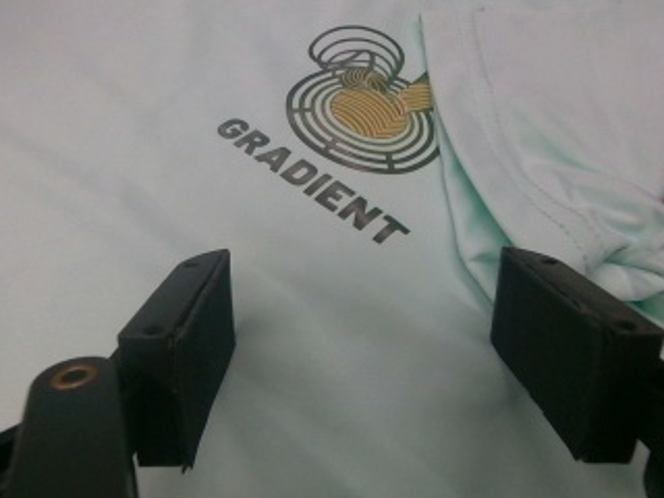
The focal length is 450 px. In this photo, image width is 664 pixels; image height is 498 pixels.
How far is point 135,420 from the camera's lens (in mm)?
63

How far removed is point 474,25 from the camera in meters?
0.160

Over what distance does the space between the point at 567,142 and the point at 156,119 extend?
0.393 ft

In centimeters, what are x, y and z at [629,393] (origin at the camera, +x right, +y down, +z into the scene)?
(4.2, 2.0, 6.4)

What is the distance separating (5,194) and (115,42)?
71 millimetres

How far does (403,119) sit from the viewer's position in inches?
5.57

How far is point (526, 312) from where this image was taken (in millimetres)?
80

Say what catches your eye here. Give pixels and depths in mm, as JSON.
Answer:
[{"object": "logo", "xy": [364, 98], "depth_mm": 146}, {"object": "word GRADIENT", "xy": [314, 179], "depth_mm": 130}]

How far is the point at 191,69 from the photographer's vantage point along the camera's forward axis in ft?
0.504

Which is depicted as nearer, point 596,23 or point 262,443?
point 262,443

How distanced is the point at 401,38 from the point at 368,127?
46 millimetres

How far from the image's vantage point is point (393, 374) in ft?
0.286

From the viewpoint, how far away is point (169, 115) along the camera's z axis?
14.3 centimetres

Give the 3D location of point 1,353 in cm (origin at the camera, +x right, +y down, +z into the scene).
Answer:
(-6.8, 2.2, 9.0)

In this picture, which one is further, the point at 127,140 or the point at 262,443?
the point at 127,140

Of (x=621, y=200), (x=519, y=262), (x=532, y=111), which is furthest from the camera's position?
(x=532, y=111)

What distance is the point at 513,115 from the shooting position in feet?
0.405

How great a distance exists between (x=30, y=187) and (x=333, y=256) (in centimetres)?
9.1
